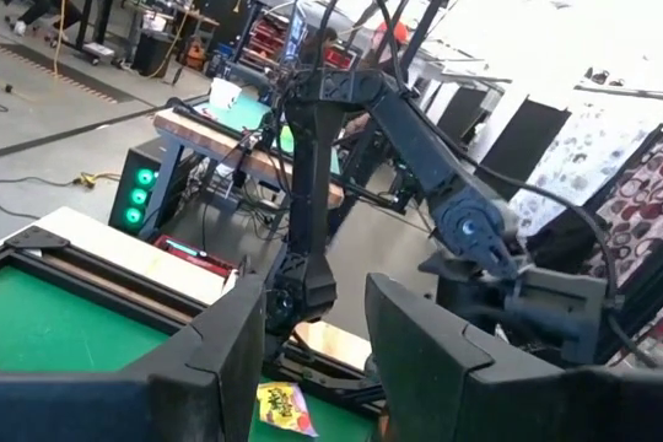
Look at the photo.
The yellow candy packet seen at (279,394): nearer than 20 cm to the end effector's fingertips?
Nope.

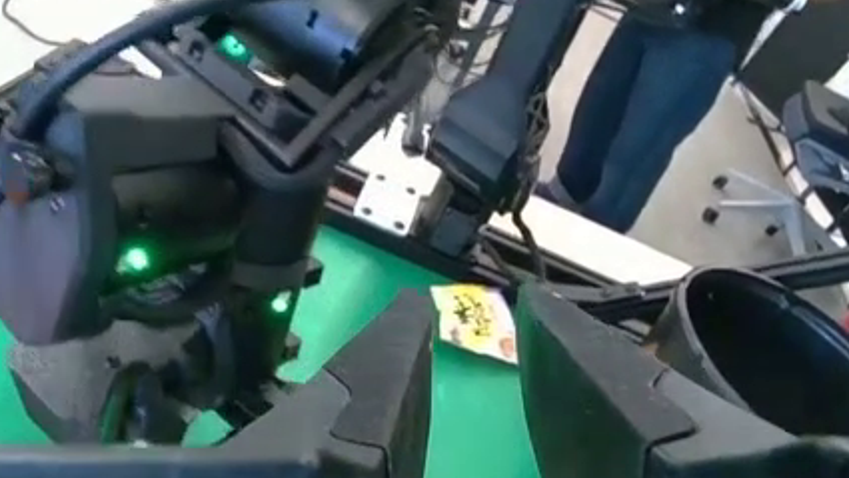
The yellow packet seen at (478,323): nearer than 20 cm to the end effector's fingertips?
Nope.

